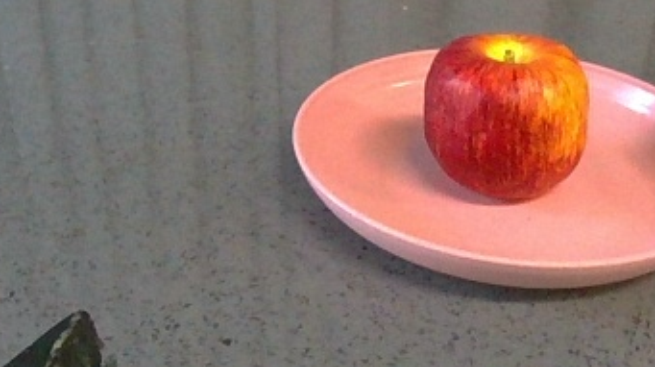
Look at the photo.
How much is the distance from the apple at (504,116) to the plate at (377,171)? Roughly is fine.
8 cm
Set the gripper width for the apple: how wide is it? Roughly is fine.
6 cm
